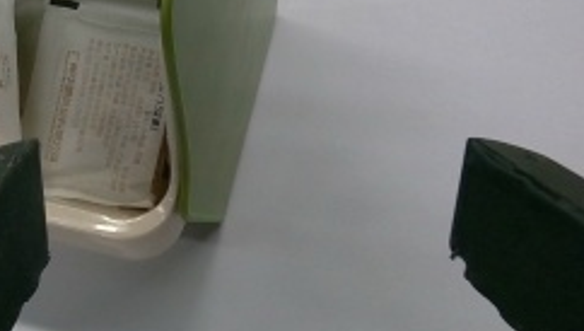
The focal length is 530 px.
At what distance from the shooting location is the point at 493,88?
0.248 m

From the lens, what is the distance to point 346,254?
8.02 inches

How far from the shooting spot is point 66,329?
182mm

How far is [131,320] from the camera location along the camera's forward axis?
186 millimetres

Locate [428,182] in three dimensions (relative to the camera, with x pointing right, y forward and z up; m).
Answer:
(0.053, 0.222, -0.006)

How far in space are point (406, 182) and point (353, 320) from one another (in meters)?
0.061

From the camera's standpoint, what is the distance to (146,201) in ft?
0.493

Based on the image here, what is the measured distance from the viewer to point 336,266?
0.201 metres

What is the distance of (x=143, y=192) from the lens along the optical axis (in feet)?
0.492

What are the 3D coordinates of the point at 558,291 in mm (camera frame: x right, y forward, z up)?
(36, 79, -17)

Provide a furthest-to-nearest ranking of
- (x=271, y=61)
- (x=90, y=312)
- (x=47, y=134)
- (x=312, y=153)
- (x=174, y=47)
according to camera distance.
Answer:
1. (x=271, y=61)
2. (x=312, y=153)
3. (x=90, y=312)
4. (x=47, y=134)
5. (x=174, y=47)

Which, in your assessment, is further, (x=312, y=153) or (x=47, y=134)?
(x=312, y=153)

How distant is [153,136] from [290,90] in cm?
10.6

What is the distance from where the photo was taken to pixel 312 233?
207 millimetres

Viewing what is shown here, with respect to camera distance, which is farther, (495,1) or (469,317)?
(495,1)

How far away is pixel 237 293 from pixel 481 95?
0.139m

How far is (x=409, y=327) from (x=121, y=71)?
5.10 inches

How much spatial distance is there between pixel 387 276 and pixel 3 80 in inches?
5.77

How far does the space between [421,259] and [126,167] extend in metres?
0.115

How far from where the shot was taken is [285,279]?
19.7 centimetres

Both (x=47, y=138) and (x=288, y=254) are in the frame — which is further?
(x=288, y=254)

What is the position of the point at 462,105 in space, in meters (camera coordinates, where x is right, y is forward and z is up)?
(0.073, 0.243, 0.027)

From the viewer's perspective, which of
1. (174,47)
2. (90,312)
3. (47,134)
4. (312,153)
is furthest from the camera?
(312,153)
